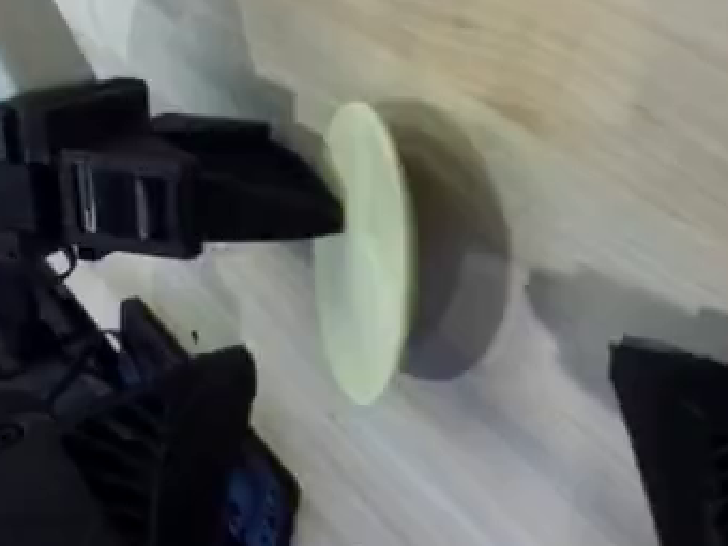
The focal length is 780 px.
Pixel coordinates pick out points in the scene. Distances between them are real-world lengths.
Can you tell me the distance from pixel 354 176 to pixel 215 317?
7.34 inches

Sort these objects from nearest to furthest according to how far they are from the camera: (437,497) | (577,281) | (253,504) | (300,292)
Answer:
(577,281)
(437,497)
(300,292)
(253,504)

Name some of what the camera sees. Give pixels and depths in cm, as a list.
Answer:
- cream plate [369, 249]: 29.8 cm

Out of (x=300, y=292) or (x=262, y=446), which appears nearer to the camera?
(x=300, y=292)

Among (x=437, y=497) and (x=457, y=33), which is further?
(x=437, y=497)

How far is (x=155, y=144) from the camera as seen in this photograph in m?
0.32

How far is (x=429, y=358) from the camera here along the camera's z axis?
319mm

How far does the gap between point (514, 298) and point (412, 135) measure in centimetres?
7.5

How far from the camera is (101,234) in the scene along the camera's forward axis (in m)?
0.31

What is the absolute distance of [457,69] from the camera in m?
0.28

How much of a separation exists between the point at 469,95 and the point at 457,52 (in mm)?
16

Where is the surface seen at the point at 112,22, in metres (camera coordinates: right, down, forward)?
(-0.148, -0.148, 0.483)

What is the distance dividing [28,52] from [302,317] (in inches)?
6.40

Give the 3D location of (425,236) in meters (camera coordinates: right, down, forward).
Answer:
(0.024, -0.014, 0.305)

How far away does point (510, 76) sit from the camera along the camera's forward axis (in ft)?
0.84

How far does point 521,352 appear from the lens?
278 mm

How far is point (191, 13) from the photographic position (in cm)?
41.0

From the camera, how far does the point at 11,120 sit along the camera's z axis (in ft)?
0.98
